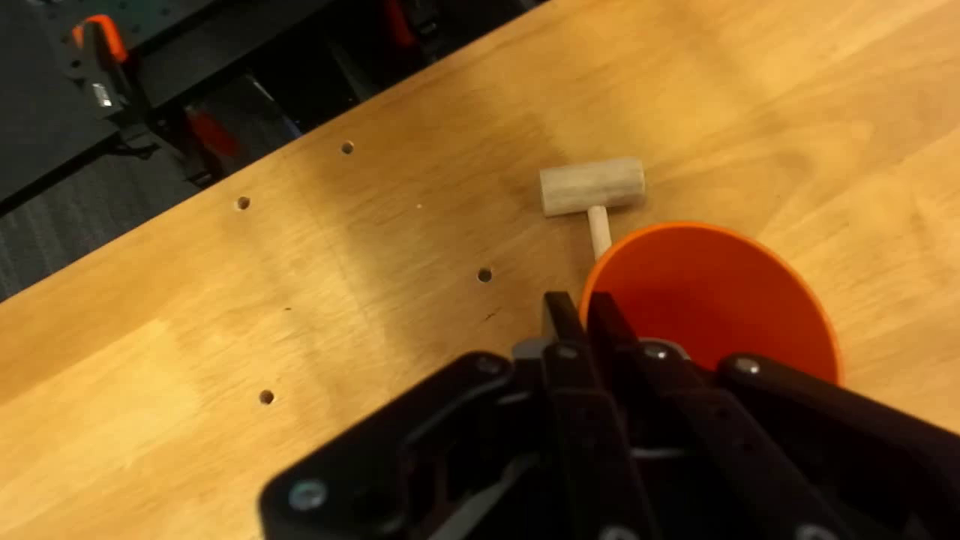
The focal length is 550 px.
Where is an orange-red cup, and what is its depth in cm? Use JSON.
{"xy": [721, 289], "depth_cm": 19.1}
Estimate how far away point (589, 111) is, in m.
0.371
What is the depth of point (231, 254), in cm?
37.2
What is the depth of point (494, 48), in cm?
38.7
